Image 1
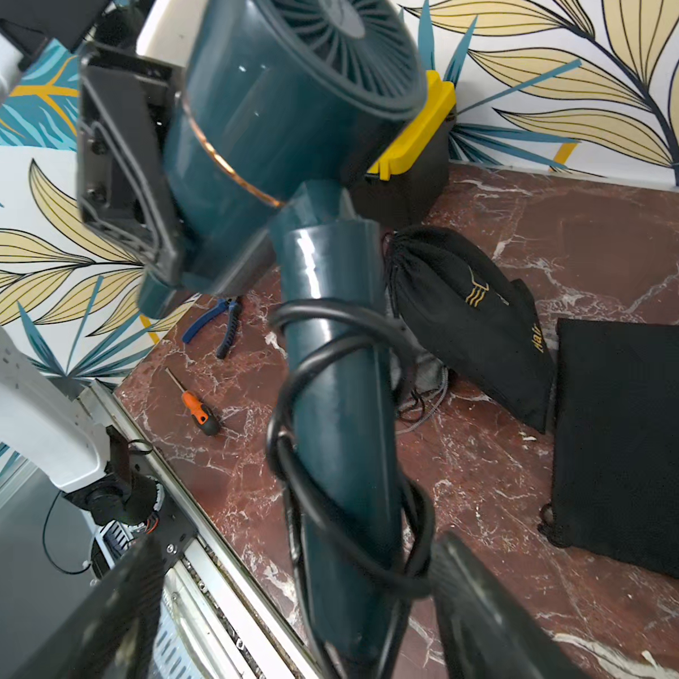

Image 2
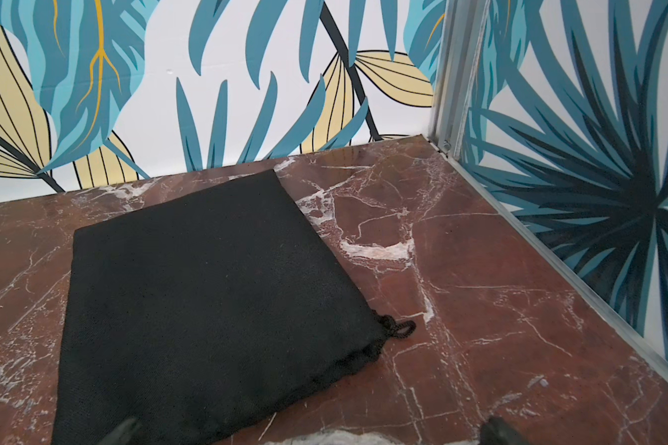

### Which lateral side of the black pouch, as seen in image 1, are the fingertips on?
left

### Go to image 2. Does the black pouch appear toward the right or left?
left

